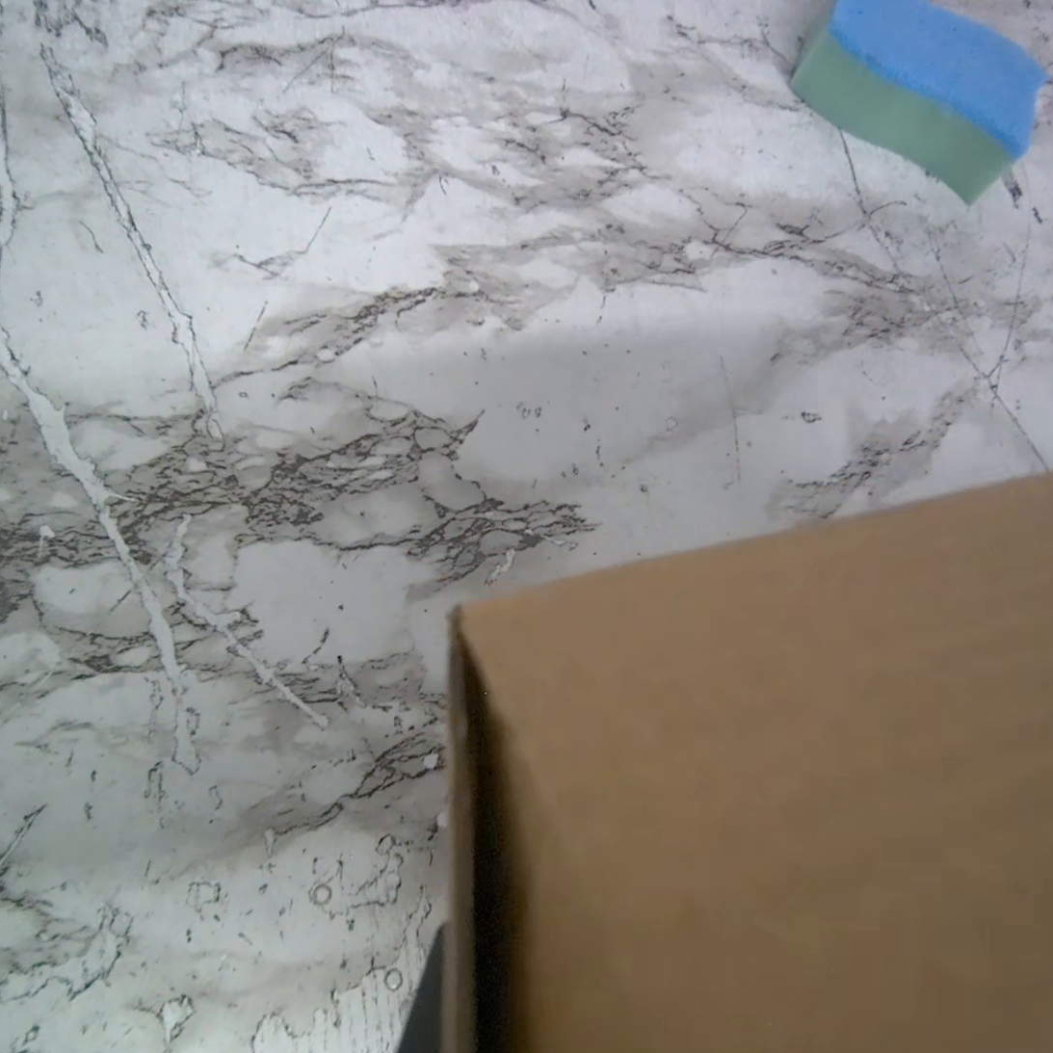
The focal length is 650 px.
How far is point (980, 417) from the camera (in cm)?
29.0
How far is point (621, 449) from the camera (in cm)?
25.0
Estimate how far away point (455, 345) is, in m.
0.249
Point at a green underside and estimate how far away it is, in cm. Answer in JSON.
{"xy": [894, 118], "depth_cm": 31.2}
